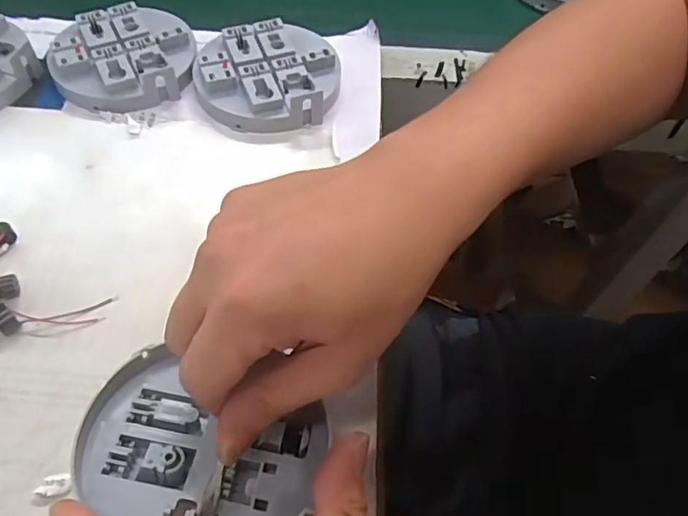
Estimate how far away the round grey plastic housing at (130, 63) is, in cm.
40.4
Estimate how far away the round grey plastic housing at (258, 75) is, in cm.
39.4
